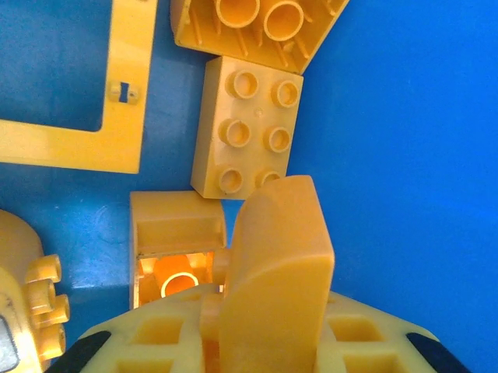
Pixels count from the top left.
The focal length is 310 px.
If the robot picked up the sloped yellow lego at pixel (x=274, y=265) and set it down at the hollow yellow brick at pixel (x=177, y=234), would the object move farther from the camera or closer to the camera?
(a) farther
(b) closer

(a) farther

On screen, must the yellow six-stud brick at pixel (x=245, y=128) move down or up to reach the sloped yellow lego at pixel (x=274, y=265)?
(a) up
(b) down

(b) down

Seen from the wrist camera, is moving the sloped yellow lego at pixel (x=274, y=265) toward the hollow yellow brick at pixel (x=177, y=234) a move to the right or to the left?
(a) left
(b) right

(a) left

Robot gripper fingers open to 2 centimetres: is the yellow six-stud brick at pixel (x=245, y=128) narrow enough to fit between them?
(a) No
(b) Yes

(a) No

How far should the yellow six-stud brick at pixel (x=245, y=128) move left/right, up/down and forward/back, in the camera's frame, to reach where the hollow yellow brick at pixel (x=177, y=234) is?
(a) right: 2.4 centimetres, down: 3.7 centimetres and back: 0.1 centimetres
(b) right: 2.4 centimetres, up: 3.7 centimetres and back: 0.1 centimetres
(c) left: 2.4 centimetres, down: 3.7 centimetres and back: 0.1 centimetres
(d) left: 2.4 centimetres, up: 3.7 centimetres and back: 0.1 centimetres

(c) left: 2.4 centimetres, down: 3.7 centimetres and back: 0.1 centimetres

